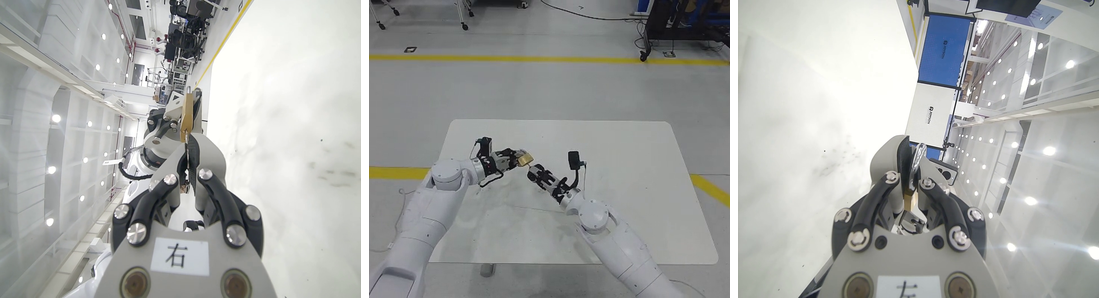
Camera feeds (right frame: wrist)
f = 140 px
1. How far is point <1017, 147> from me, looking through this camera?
Point <1017, 147> lies at roughly 15.7 feet from the camera.
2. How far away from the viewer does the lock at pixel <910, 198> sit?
The range from the camera to the lock at pixel <910, 198> is 0.4 feet.
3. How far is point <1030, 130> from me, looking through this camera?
From the look of it, point <1030, 130> is 14.5 feet from the camera.
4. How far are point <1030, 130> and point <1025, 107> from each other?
Point <1030, 130> and point <1025, 107> sit about 2.9 feet from each other.
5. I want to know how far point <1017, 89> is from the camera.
Point <1017, 89> appears at a camera distance of 15.8 feet.
